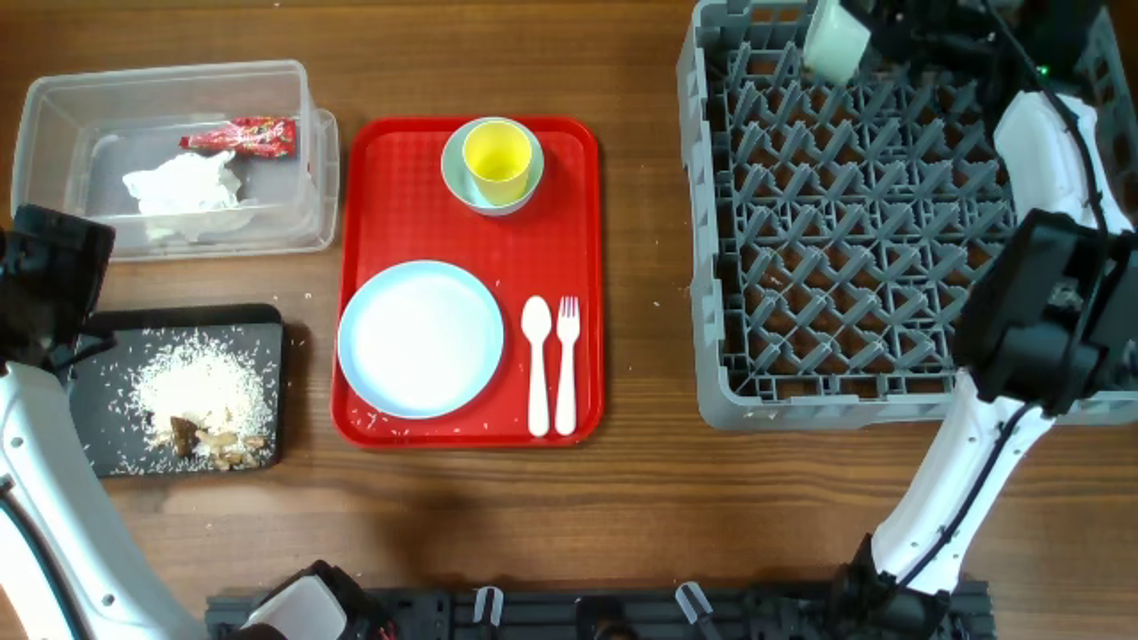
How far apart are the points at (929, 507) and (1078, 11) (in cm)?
43.4
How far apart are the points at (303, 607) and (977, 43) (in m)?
0.760
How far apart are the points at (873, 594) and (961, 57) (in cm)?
49.4
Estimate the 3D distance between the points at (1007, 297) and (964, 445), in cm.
12.4
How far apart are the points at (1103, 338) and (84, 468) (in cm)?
63.6
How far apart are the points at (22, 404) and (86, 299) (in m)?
0.206
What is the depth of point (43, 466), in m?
0.400
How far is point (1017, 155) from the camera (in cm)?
65.7
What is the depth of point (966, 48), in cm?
75.1
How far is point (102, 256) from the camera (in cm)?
60.9
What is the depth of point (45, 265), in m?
0.581
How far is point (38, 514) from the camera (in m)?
0.391
